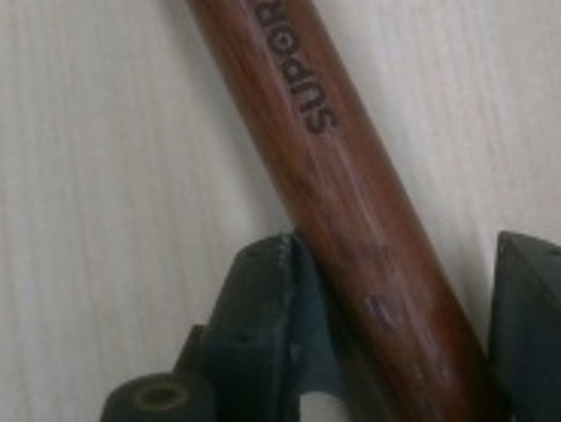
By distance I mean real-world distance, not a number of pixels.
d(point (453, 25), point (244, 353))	3 inches
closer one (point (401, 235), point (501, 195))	Point (401, 235)
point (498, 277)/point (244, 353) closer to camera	Point (244, 353)
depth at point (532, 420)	3 inches
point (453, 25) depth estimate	5 inches
